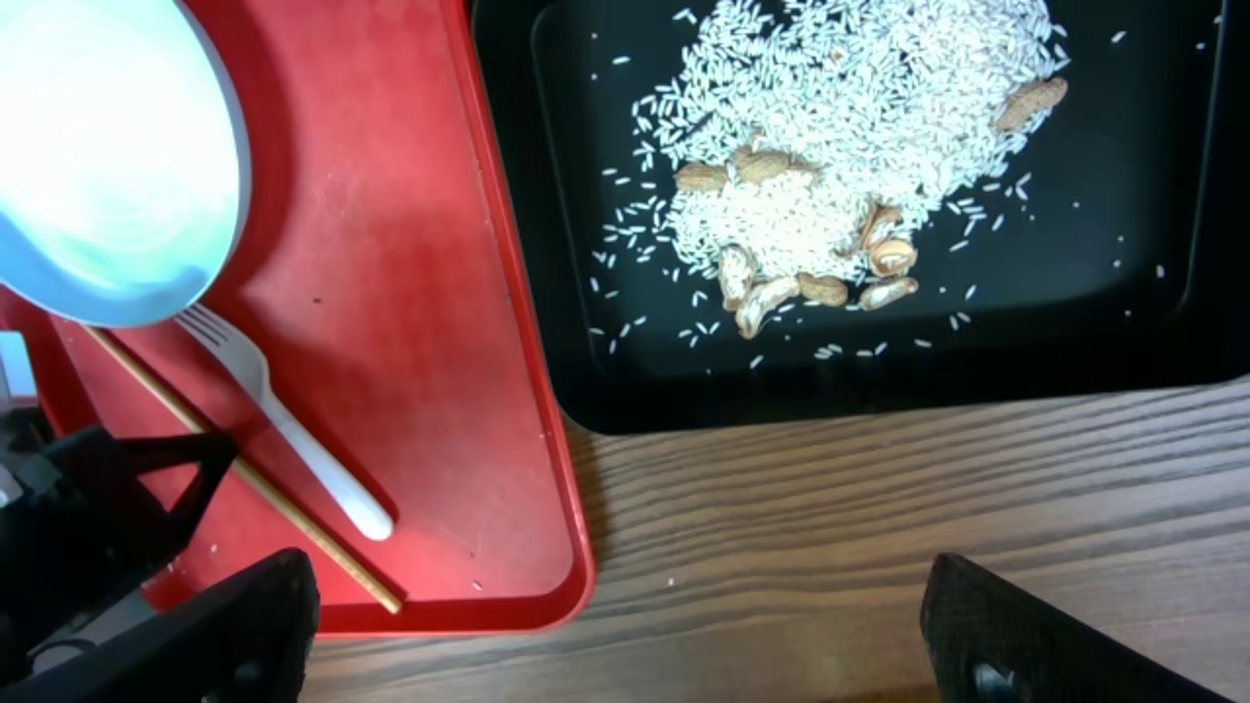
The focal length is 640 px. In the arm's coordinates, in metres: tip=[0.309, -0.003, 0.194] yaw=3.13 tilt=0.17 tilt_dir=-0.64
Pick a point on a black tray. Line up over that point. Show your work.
Black tray: at (1086, 329)
Where the gripper would land: (682, 283)
Gap right in the image ≈ 0.169 m
Gap up in the image ≈ -0.013 m
Image right, in the arm's axes = (cos(yaw), sin(yaw)) = (cos(3.13), sin(3.13)) = (-1.000, 0.012)
Image up, in the arm's axes = (-sin(yaw), cos(yaw)) = (-0.012, -1.000)
Move = gap right * image right + gap up * image up = 0.169 * (-1.000, 0.012) + (-0.013) * (-0.012, -1.000) = (-0.169, 0.015) m
Target = tip + move = (0.309, -0.003) + (-0.169, 0.015) = (0.140, 0.012) m
Length of the move = sqrt((-0.169)^2 + 0.015^2) = 0.170 m
Already lined up (within 0.02 m)? 0.170 >= 0.02, so no
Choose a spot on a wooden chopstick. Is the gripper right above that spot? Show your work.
Wooden chopstick: at (153, 383)
Where the gripper would land: (682, 283)
Gap right in the image ≈ -0.290 m
Gap up in the image ≈ -0.068 m
Image right, in the arm's axes = (cos(yaw), sin(yaw)) = (cos(3.13), sin(3.13)) = (-1.000, 0.012)
Image up, in the arm's axes = (-sin(yaw), cos(yaw)) = (-0.012, -1.000)
Move = gap right * image right + gap up * image up = -0.290 * (-1.000, 0.012) + (-0.068) * (-0.012, -1.000) = (0.291, 0.065) m
Target = tip + move = (0.309, -0.003) + (0.291, 0.065) = (0.600, 0.062) m
Length of the move = sqrt(0.291^2 + 0.065^2) = 0.298 m
Lined up (within 0.02 m)? 0.298 >= 0.02, so no
